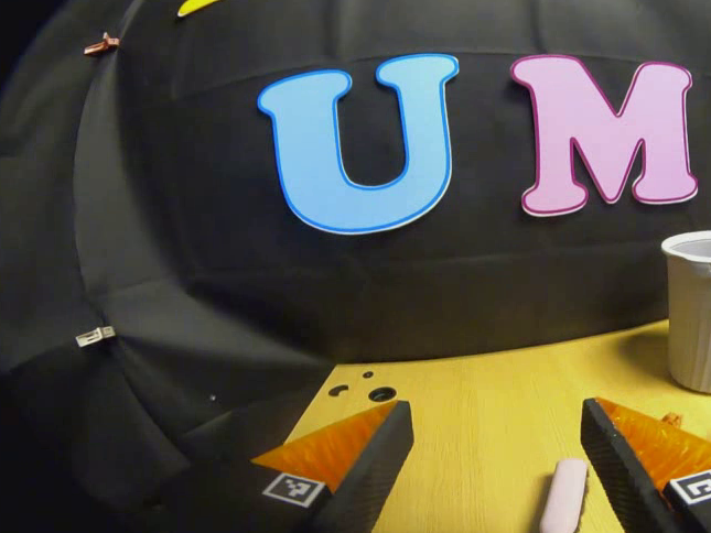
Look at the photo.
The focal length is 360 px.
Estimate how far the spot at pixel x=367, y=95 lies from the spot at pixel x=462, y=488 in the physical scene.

615 millimetres.

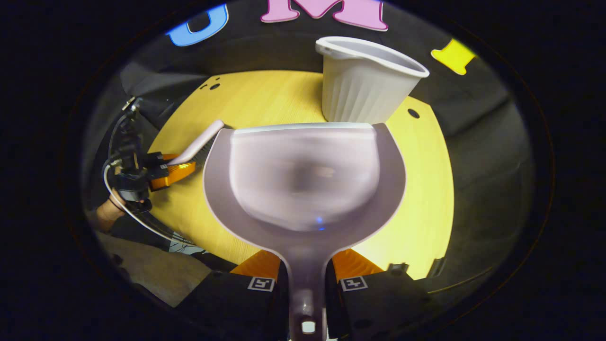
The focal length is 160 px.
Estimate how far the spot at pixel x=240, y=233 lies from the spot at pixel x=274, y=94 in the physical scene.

483 millimetres.

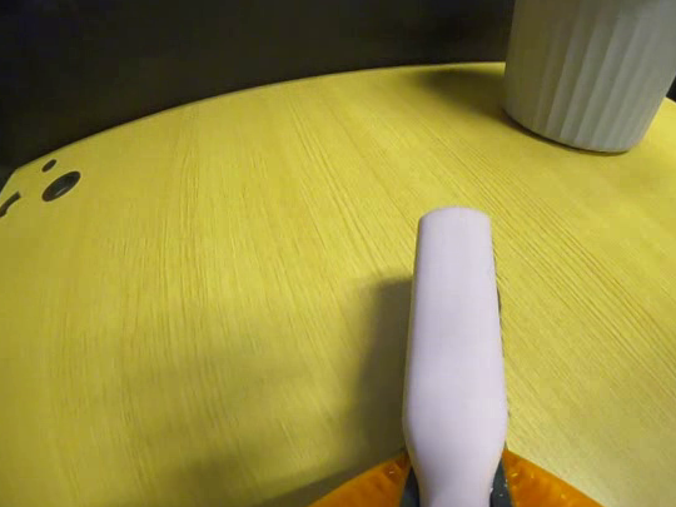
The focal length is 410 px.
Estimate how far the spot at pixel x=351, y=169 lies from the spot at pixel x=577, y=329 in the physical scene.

217 millimetres.

